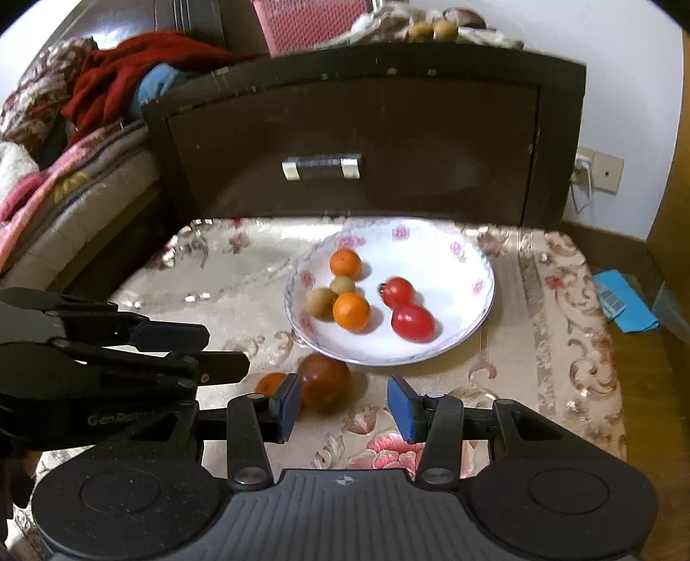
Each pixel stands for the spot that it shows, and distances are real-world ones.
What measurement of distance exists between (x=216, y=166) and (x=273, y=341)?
0.865 feet

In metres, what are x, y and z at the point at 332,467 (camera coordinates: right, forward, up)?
(-0.011, 0.203, -0.113)

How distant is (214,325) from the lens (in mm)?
316

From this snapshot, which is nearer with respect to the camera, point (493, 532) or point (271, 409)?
point (493, 532)

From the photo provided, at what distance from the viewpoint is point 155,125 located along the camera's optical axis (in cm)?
34.8

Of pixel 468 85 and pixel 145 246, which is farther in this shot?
pixel 145 246

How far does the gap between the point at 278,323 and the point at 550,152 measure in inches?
12.80

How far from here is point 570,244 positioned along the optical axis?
30.0 centimetres

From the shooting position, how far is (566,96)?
19.8 centimetres

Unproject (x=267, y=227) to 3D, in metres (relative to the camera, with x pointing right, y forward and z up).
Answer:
(-0.107, 0.409, 0.102)

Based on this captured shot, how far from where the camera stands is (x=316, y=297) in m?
0.27

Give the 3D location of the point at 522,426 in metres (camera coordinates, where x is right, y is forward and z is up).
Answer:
(0.048, 0.074, -0.033)

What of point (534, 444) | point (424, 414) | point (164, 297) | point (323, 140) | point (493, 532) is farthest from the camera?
point (164, 297)

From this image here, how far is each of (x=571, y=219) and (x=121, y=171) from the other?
932 mm

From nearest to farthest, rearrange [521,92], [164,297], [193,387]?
[193,387] < [521,92] < [164,297]

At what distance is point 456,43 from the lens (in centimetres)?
20.3

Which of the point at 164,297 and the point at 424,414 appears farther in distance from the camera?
the point at 164,297

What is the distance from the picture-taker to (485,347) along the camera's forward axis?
0.24m

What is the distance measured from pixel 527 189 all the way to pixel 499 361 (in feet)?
0.62

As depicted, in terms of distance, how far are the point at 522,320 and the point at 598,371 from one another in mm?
86

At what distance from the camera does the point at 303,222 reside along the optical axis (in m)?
0.40

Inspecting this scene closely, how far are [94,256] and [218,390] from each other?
0.30 metres

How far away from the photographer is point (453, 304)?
26.9cm
